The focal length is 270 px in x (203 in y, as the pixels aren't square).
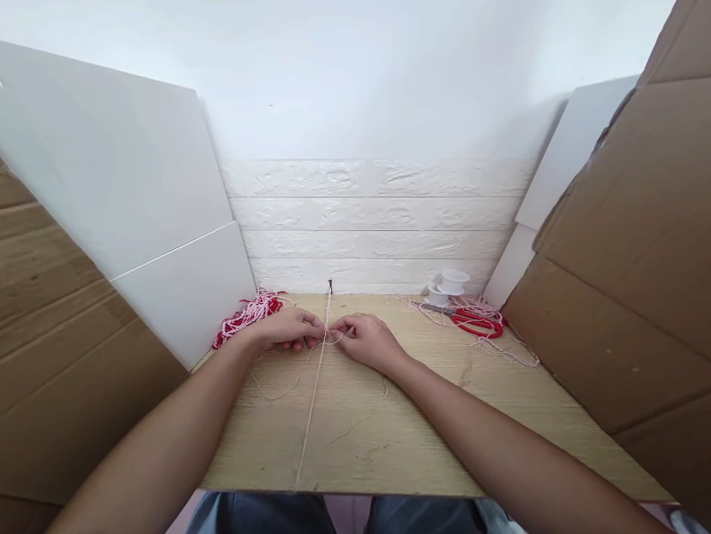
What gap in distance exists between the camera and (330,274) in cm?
56.0

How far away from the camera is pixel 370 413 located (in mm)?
331

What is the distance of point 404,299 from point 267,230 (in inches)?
13.04

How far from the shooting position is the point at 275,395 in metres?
0.35

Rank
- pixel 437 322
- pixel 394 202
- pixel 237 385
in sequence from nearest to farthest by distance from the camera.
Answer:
1. pixel 237 385
2. pixel 394 202
3. pixel 437 322

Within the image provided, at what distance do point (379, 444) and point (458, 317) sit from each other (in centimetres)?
30.7

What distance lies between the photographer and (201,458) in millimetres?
253

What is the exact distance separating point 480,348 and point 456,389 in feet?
0.51

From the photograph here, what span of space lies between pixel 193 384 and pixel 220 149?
42.3 cm

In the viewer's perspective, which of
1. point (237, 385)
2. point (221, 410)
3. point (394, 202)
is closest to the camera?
point (221, 410)

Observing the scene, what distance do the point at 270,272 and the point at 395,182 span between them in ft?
1.09

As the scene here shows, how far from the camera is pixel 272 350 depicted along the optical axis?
426 mm

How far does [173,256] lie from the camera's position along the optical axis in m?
0.41

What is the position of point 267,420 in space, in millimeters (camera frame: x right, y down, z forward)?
(-108, 248, 319)

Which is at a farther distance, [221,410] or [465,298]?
[465,298]

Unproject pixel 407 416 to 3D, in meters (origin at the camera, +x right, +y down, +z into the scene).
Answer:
(0.064, 0.245, 0.330)

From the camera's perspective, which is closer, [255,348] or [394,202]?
[255,348]

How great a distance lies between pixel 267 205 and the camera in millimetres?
462

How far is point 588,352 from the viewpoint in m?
0.34

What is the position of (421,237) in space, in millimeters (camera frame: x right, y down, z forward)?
(120, -72, 505)

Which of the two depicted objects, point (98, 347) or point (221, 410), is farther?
point (221, 410)

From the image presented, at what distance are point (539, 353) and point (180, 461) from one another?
1.591 ft

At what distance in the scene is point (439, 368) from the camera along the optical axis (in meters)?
0.40
